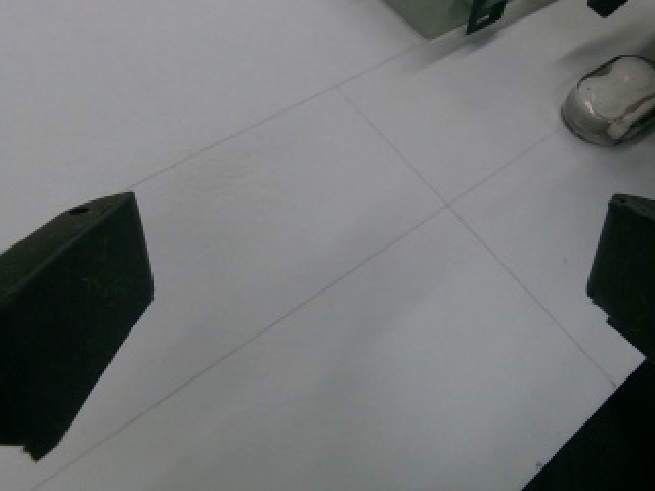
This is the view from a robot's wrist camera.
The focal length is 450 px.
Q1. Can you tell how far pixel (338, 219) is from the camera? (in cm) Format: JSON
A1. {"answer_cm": 20.9}

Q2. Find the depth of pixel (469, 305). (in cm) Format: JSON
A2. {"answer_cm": 19.5}

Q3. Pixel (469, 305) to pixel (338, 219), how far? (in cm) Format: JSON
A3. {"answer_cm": 7.1}

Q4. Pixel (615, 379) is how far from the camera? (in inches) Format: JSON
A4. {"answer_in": 7.3}

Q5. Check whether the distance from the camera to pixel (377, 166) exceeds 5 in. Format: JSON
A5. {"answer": true}

